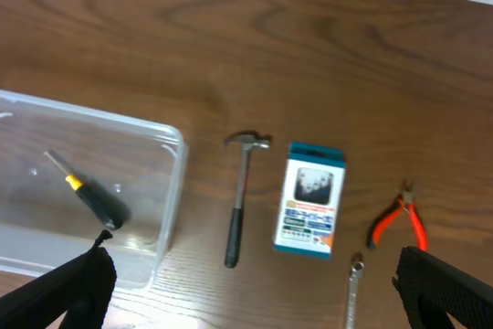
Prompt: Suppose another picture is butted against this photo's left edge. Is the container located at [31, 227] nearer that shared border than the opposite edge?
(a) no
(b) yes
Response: (b)

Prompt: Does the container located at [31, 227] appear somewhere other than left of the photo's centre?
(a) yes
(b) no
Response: (b)

